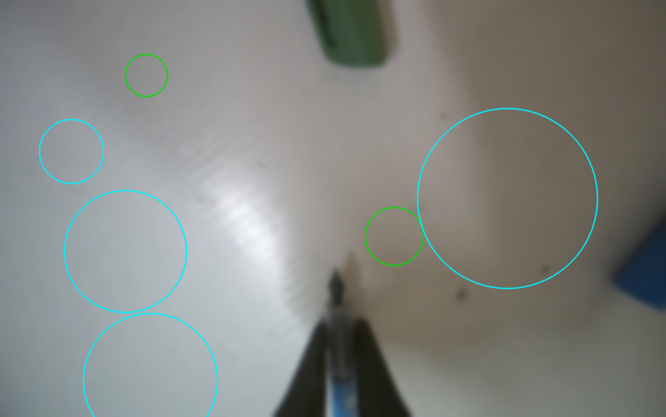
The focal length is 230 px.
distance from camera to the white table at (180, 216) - 81 millimeters
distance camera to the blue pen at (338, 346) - 92 millimeters
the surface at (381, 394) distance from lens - 61 millimeters
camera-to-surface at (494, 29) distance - 65 millimeters
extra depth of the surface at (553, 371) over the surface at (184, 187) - 23 millimeters
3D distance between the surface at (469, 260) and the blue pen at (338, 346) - 59 millimeters
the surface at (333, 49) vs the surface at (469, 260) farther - the surface at (469, 260)
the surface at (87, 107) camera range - 71 millimeters
